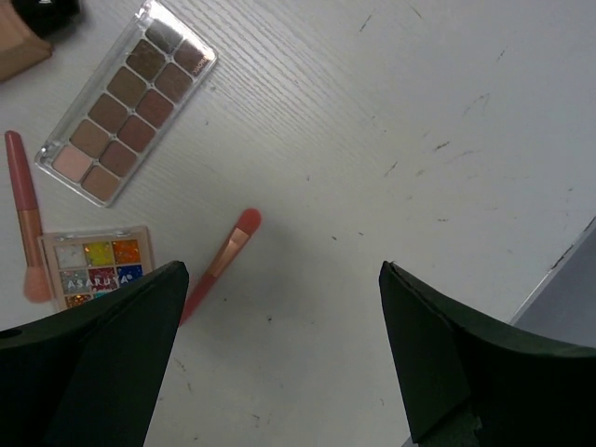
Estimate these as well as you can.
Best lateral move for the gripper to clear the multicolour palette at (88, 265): right.
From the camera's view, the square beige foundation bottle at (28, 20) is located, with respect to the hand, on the left.
